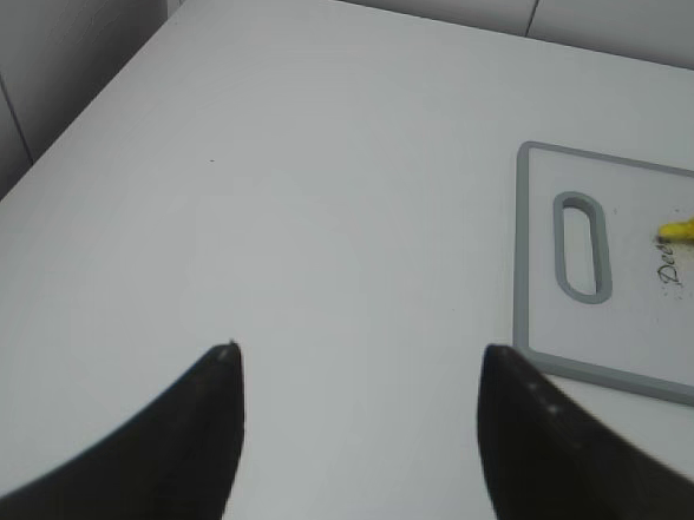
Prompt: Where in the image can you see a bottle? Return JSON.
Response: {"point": null}

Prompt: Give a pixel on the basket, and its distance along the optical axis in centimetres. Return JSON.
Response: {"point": null, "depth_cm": null}

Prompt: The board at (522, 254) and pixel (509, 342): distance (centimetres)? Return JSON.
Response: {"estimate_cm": 7.9}

